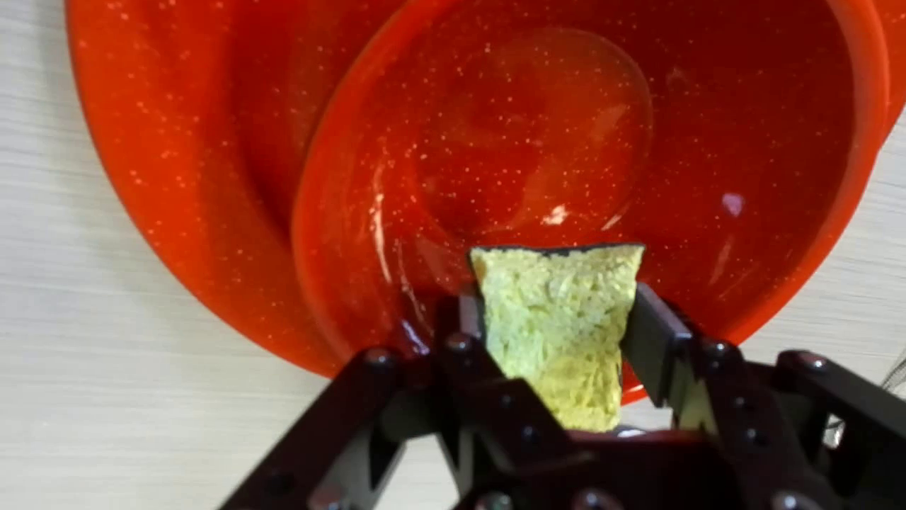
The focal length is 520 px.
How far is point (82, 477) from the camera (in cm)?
26.2
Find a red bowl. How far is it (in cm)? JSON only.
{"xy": [542, 122], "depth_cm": 18.4}
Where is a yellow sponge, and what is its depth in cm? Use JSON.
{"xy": [558, 296], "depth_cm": 15.3}
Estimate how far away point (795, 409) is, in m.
0.116
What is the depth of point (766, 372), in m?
0.123
